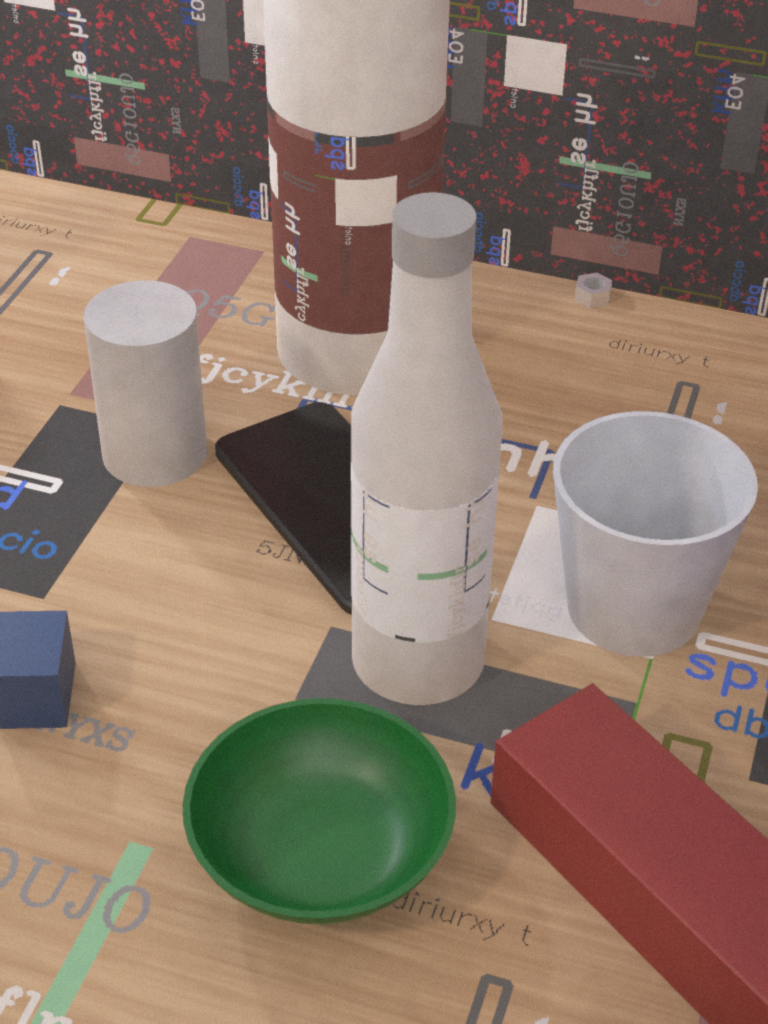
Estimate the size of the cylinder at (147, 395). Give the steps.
Physical size ≈ 10.2 cm
Edges: (137, 281), (155, 486)
Apparent size = √((155 - 137)² + (486 - 281)²) = 206 px
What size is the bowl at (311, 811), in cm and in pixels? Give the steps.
Physical size ≈ 10.6 cm
Edges: (182, 811), (455, 811)
Apparent size = 455 - 182 = 273 px
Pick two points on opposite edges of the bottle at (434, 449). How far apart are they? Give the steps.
Physical size ≈ 5.9 cm
Edges: (351, 449), (500, 449)
Apparent size = 500 - 351 = 149 px
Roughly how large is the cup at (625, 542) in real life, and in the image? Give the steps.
Physical size ≈ 10.8 cm
Edges: (584, 634), (682, 417)
Apparent size = √((682 - 584)² + (634 - 417)²) = 238 px
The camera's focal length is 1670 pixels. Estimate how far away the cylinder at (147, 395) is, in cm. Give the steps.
Depth = focal length · physical size / apparent size = 1670 · 10.2 / 206 = 82.7 cm
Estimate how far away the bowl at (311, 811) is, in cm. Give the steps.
Depth = focal length · physical size / apparent size = 1670 · 10.6 / 273 = 64.8 cm
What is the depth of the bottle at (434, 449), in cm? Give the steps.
Depth = focal length · physical size / apparent size = 1670 · 5.9 / 149 = 66.1 cm
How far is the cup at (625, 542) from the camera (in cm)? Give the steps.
Depth = focal length · physical size / apparent size = 1670 · 10.8 / 238 = 75.8 cm
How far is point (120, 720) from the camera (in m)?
0.72
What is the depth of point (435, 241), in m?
0.59
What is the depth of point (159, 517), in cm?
81.9
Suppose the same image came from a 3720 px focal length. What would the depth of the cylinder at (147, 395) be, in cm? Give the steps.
Depth = focal length · physical size / apparent size = 3720 · 10.2 / 206 = 184.2 cm
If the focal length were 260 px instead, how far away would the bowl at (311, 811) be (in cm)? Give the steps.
Depth = focal length · physical size / apparent size = 260 · 10.6 / 273 = 10.1 cm
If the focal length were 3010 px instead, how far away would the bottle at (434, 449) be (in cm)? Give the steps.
Depth = focal length · physical size / apparent size = 3010 · 5.9 / 149 = 119.2 cm
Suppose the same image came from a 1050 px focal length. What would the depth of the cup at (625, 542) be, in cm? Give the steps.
Depth = focal length · physical size / apparent size = 1050 · 10.8 / 238 = 47.6 cm
